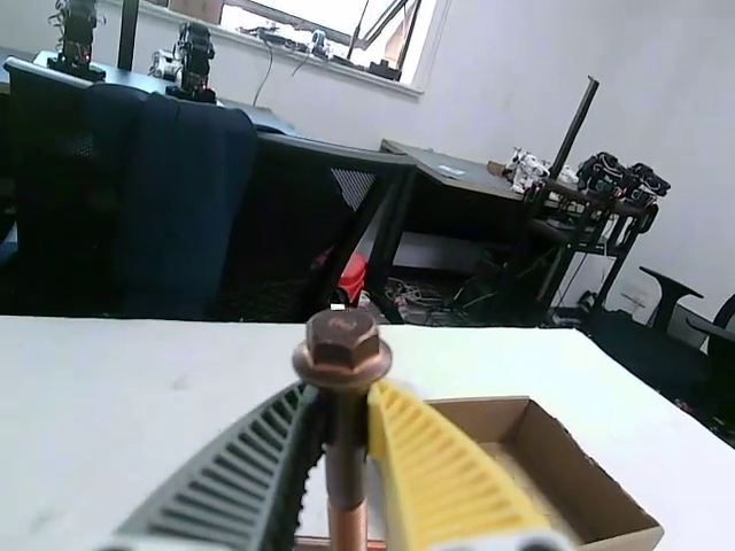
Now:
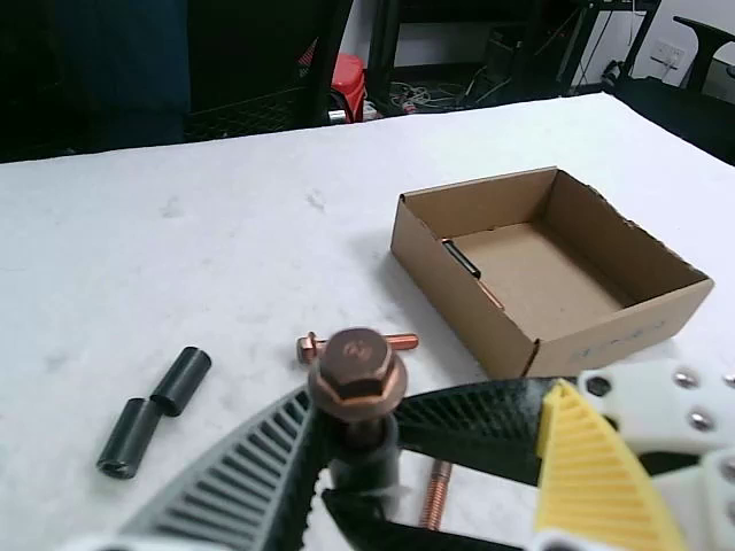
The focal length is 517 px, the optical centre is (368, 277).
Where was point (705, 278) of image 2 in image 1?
[656, 525]
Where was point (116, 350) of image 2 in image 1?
[106, 516]
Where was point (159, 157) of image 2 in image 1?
[180, 331]
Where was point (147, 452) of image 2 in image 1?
out of view
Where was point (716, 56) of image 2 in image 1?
[679, 302]
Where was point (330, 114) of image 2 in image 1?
[331, 306]
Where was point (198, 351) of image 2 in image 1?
hidden
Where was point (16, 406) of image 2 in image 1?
out of view
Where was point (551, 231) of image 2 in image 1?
[521, 455]
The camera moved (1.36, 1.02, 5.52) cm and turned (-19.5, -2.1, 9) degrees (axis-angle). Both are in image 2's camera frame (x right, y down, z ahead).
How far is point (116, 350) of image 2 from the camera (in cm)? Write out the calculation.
Match in image 1: (106, 516)
Lens distortion: small
With the camera's turn undone = (106, 516) rotated by (19.5, 2.1, -9) degrees = (176, 355)
Shift in x = 176 - 116 = 60 px
Pixels from centre = 176 - 368 = -192 px
Depth = (focal length · move right - pixels from centre · move ahead) / shift = (517 · 1.36 - (-192) · 5.52) / 60 = (703.12 - (-1059.84)) / 60 = 1762.96 / 60 = 29.4 cm
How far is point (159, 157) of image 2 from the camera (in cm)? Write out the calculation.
Match in image 1: (180, 331)
Lens distortion: small
With the camera's turn undone = (180, 331) rotated by (19.5, 2.1, -9) degrees = (196, 182)
Shift in x = 196 - 159 = 37 px
Pixels from centre = 196 - 368 = -172 px
Depth = (focal length · move right - pixels from centre · move ahead) / shift = (517 · 1.36 - (-172) · 5.52) / 37 = (703.12 - (-949.44)) / 37 = 1652.56 / 37 = 44.7 cm
